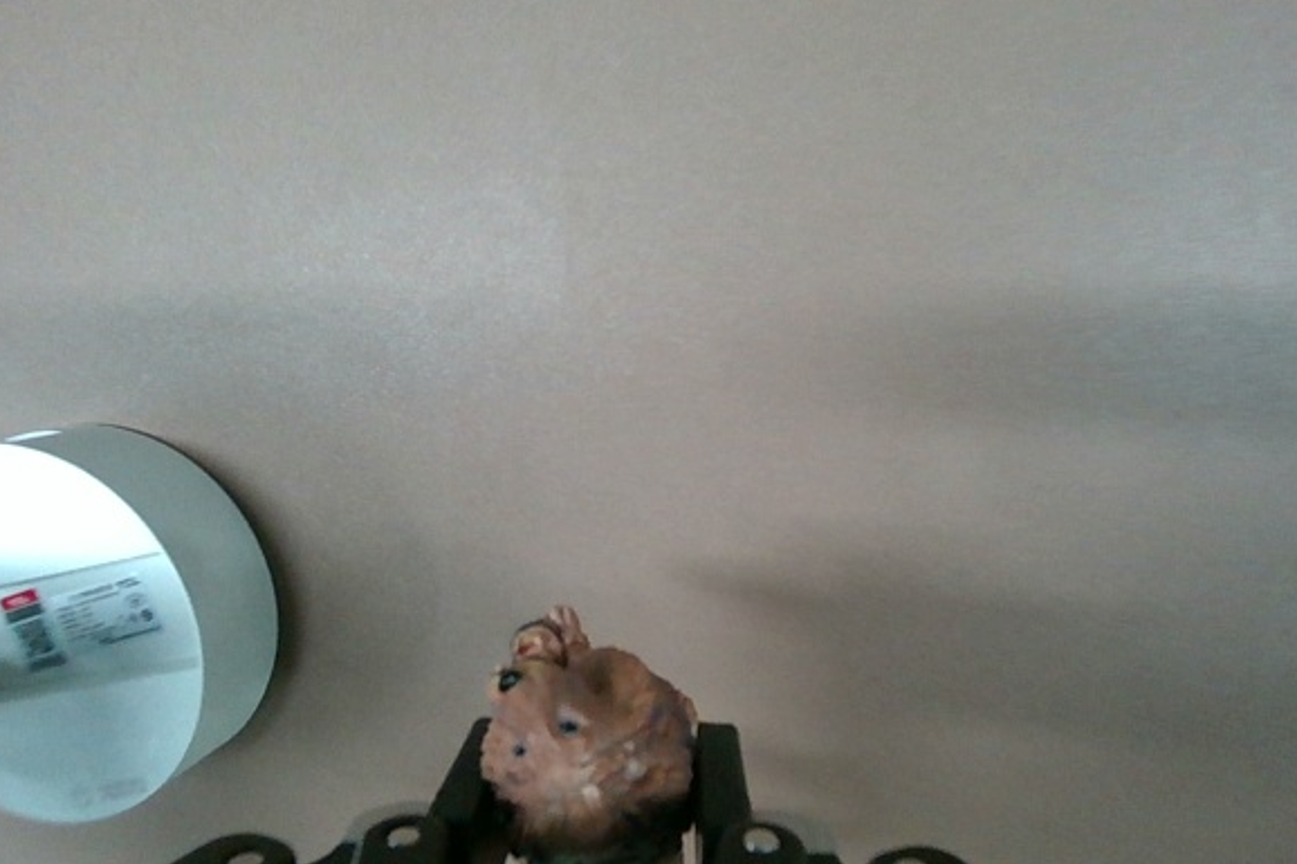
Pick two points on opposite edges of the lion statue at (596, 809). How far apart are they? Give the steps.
Actual span ≈ 2.8 cm
Opposite edges: (504, 803), (686, 816)
Span in pixels = √((686 - 504)² + (816 - 803)²) = 182 px
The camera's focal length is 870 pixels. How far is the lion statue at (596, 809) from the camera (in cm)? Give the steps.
Distance from the camera = focal length · actual span / span in pixels = 870 · 2.8 / 182 = 13.4 cm
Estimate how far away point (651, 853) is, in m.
0.134
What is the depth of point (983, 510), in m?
0.235
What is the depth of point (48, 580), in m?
0.257
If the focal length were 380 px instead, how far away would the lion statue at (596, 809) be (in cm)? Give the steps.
Distance from the camera = focal length · actual span / span in pixels = 380 · 2.8 / 182 = 5.8 cm
